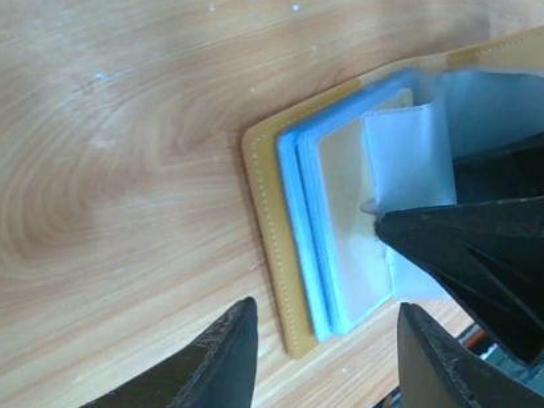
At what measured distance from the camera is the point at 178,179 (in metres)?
0.186

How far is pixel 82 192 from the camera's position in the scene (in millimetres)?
169

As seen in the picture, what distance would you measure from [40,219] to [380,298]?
14.1cm

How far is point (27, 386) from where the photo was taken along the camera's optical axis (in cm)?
17.4

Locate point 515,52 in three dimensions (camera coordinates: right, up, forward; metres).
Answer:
(0.109, 0.068, 0.249)

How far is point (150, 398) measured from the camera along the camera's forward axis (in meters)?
0.084

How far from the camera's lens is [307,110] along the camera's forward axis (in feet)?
0.686

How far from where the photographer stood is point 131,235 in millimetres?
182

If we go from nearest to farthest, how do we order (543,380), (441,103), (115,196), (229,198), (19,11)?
1. (19,11)
2. (115,196)
3. (229,198)
4. (441,103)
5. (543,380)

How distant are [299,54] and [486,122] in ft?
0.291

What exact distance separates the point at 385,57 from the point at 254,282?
0.102 m

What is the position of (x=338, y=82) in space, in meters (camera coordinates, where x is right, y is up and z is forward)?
(0.025, 0.045, 0.216)

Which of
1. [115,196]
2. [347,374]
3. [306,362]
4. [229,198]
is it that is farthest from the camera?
[347,374]

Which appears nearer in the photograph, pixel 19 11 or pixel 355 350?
pixel 19 11

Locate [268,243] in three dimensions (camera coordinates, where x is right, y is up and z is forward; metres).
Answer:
(-0.001, -0.015, 0.214)

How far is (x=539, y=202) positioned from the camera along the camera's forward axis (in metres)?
0.176

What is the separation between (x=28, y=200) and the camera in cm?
16.1

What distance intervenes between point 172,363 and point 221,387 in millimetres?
11

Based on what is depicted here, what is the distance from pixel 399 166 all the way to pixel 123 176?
0.103 m

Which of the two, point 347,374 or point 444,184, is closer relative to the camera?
point 444,184

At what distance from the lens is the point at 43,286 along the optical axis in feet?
0.556

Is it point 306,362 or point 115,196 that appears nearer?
point 115,196
